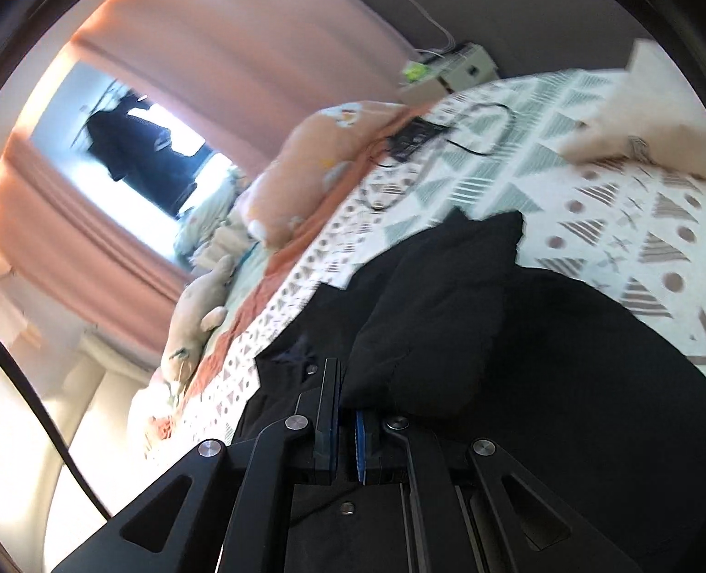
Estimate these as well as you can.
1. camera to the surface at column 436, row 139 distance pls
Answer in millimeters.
About 521 mm.
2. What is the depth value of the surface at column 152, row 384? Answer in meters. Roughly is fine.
About 1.17 m.
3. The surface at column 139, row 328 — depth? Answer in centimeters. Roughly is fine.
About 135 cm.
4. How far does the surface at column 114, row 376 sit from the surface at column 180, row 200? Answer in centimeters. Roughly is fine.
About 116 cm.
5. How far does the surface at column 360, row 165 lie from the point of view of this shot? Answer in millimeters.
About 771 mm.
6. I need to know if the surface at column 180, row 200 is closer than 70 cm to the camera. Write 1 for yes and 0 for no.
0
